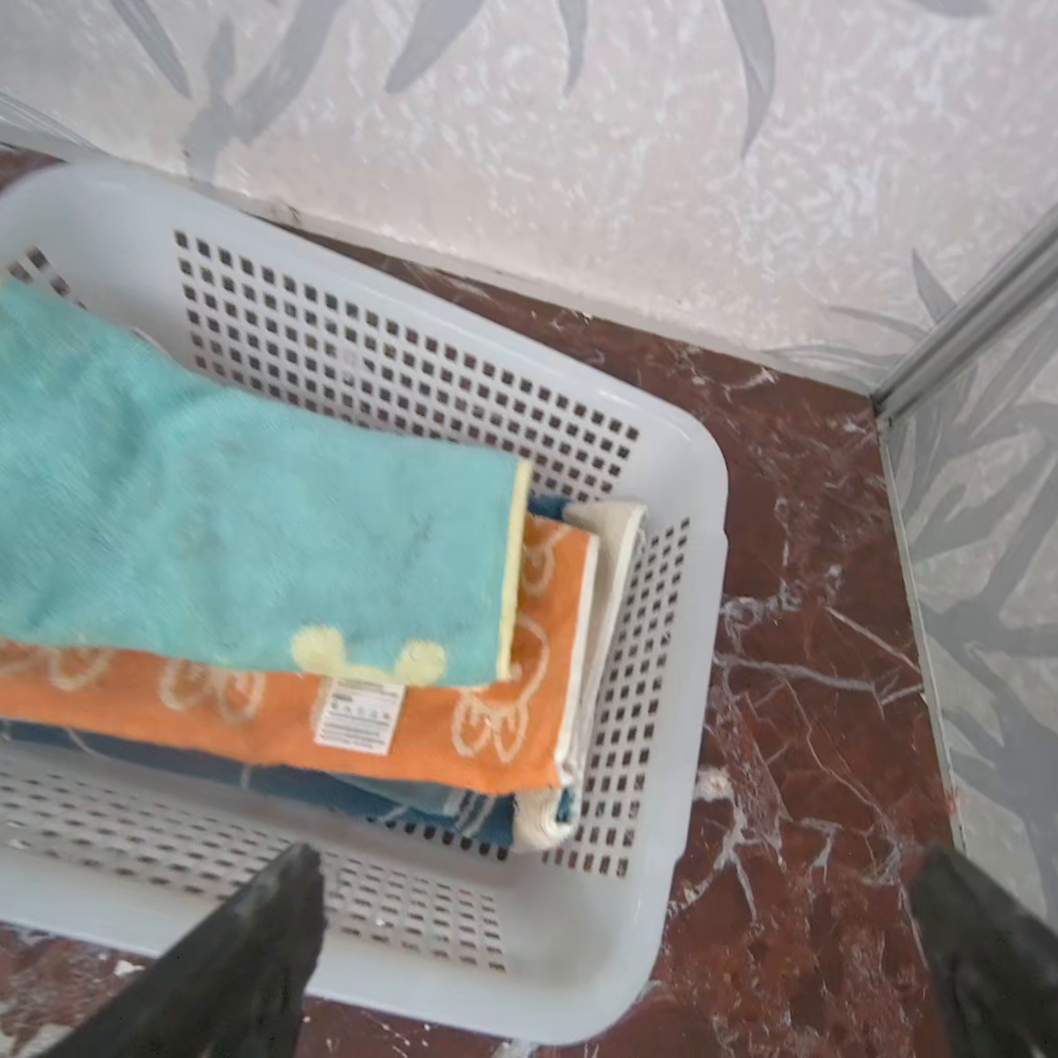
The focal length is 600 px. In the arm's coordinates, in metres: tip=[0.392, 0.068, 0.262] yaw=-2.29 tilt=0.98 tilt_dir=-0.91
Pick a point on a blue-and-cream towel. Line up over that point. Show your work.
Blue-and-cream towel: at (429, 805)
Going straight down, the gripper lands at: (476, 869)
Gap right in the picture ≈ -0.027 m
Gap up in the picture ≈ 0.026 m
Picture right, in the arm's axes = (cos(yaw), sin(yaw)) = (cos(-2.29), sin(-2.29)) = (-0.659, -0.752)
Picture up, in the arm's axes = (-sin(yaw), cos(yaw)) = (0.752, -0.659)
Move = gap right × picture right + gap up × picture up = -0.027 × (-0.659, -0.752) + 0.026 × (0.752, -0.659) = (0.037, 0.003) m
Target = tip + move = (0.392, 0.068) + (0.037, 0.003) = (0.429, 0.071) m
Length of the move = √(0.037² + 0.003²) = 0.037 m
Already lined up (within 0.02 m)? 0.037 ≥ 0.02, so no
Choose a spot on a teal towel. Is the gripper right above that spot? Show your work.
Teal towel: at (154, 512)
Going straight down, the gripper lands at: (476, 869)
Gap right in the picture ≈ -0.162 m
Gap up in the picture ≈ 0.136 m
Picture right, in the arm's axes = (cos(yaw), sin(yaw)) = (cos(-2.29), sin(-2.29)) = (-0.659, -0.752)
Picture up, in the arm's axes = (-sin(yaw), cos(yaw)) = (0.752, -0.659)
Move = gap right × picture right + gap up × picture up = -0.162 × (-0.659, -0.752) + 0.136 × (0.752, -0.659) = (0.209, 0.032) m
Target = tip + move = (0.392, 0.068) + (0.209, 0.032) = (0.601, 0.100) m
Length of the move = √(0.209² + 0.032²) = 0.211 m
Lined up (within 0.02 m)? 0.211 ≥ 0.02, so no
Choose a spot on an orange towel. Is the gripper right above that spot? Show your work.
Orange towel: at (200, 715)
Going straight down, the gripper lands at: (476, 869)
Gap right in the picture ≈ -0.125 m
Gap up in the picture ≈ 0.056 m
Picture right, in the arm's axes = (cos(yaw), sin(yaw)) = (cos(-2.29), sin(-2.29)) = (-0.659, -0.752)
Picture up, in the arm's axes = (-sin(yaw), cos(yaw)) = (0.752, -0.659)
Move = gap right × picture right + gap up × picture up = -0.125 × (-0.659, -0.752) + 0.056 × (0.752, -0.659) = (0.124, 0.057) m
Target = tip + move = (0.392, 0.068) + (0.124, 0.057) = (0.516, 0.125) m
Length of the move = √(0.124² + 0.057²) = 0.136 m
Lined up (within 0.02 m)? 0.136 ≥ 0.02, so no
